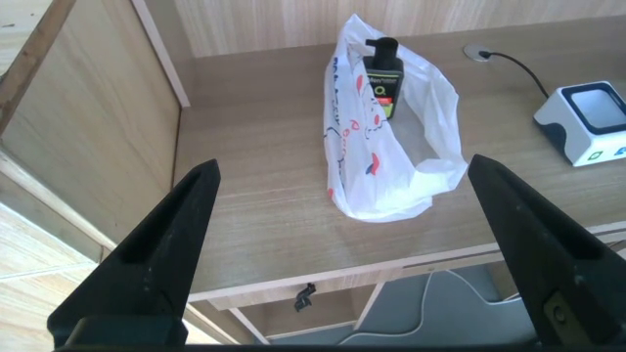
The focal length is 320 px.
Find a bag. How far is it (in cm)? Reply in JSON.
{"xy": [387, 177], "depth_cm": 32.8}
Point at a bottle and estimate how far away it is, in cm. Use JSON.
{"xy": [383, 65], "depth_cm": 44.5}
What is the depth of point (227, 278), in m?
0.39
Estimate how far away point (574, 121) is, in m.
0.46
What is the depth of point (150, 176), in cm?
40.2
